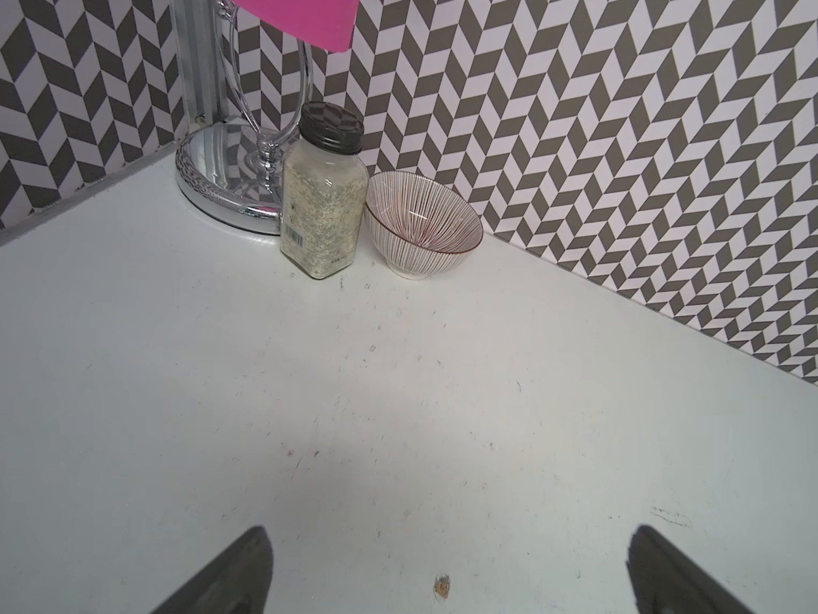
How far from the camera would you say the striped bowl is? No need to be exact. 15 inches
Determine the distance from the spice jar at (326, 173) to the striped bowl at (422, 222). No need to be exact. 5 inches
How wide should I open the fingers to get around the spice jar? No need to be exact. 2 inches
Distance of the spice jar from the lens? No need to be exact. 10 inches
